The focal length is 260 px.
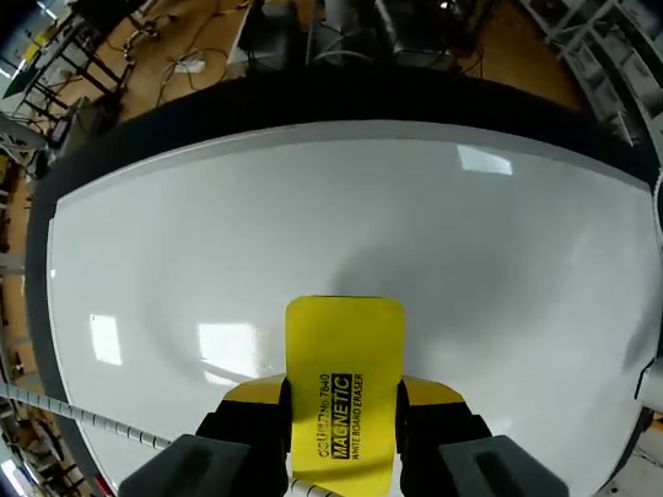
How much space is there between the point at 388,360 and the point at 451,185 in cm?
12.7

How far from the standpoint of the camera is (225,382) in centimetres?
15.3

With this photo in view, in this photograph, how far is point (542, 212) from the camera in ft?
0.51

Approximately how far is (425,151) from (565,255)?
148 mm

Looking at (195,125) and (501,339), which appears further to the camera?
(195,125)

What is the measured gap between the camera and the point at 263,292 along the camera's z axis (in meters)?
0.16

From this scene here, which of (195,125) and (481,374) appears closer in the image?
(481,374)

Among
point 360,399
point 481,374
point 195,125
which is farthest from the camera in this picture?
point 195,125

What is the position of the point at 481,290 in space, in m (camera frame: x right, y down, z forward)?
(0.101, 0.027, 0.152)

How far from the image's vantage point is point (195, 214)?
166 millimetres

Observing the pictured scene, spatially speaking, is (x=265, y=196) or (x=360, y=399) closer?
(x=360, y=399)

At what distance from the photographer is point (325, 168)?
0.17 meters

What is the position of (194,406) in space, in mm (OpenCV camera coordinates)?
(-108, 119, 151)

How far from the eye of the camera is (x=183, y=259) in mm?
163

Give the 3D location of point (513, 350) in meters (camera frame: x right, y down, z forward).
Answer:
(0.135, 0.073, 0.146)

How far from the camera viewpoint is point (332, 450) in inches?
3.14

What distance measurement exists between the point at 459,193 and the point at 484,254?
4.5cm

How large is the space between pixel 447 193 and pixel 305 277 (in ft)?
0.36

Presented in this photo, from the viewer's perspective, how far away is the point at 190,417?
150 mm

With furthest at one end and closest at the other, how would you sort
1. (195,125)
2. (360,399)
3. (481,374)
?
(195,125), (481,374), (360,399)

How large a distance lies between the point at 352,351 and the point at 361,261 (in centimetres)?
7.5

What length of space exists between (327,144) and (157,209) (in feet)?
0.45

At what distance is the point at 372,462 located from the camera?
7.8 cm
